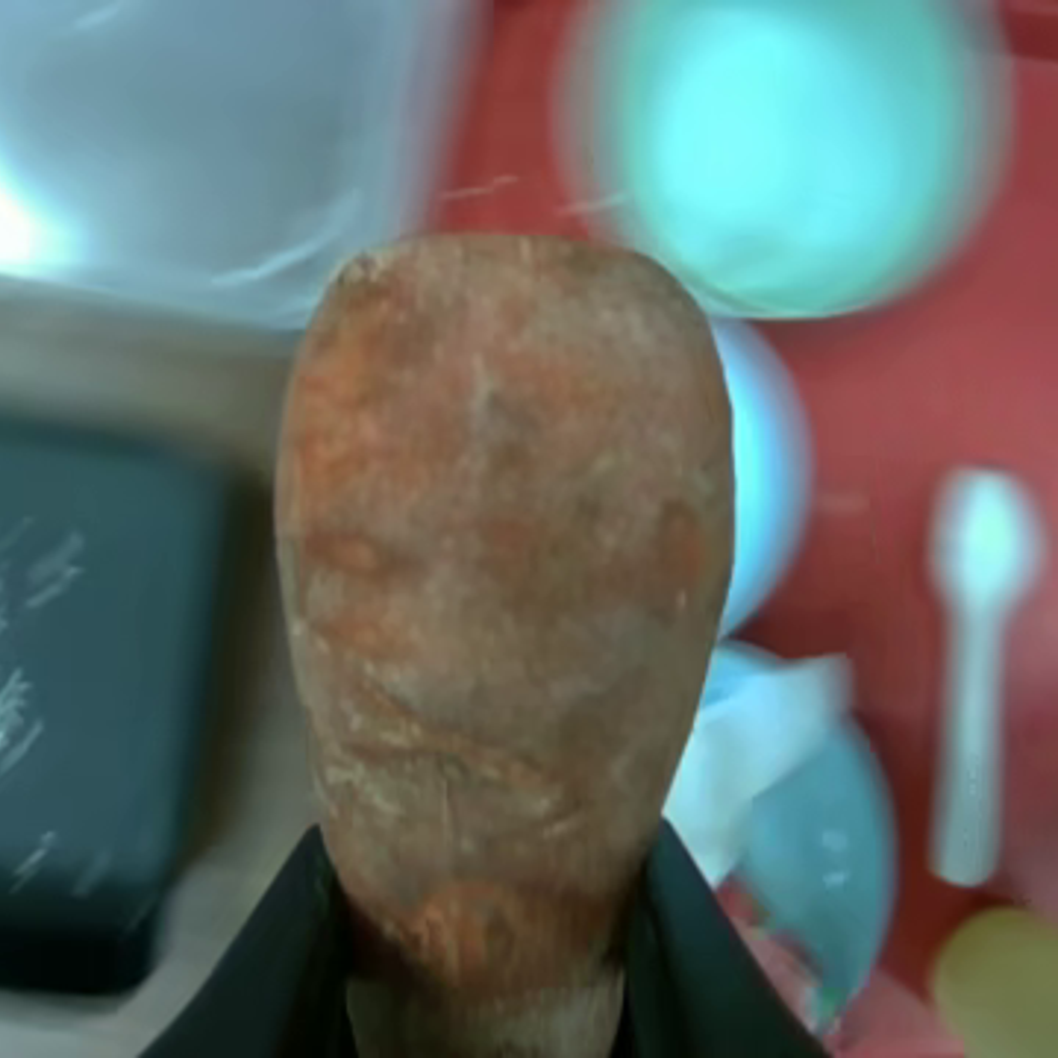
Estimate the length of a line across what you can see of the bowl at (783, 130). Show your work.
Real size ~ 15.2 cm
Opposite edges: (571, 158), (994, 158)
Size in pixels = 994 - 571 = 423 px
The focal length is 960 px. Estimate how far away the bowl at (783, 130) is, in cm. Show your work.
Distance from the camera = focal length * real size / size in pixels = 960 * 15.2 / 423 = 34.5 cm
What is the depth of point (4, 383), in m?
0.30
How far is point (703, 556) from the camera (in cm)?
6.6
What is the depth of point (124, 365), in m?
0.31
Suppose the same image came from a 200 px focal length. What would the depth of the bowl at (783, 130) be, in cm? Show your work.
Distance from the camera = focal length * real size / size in pixels = 200 * 15.2 / 423 = 7.2 cm
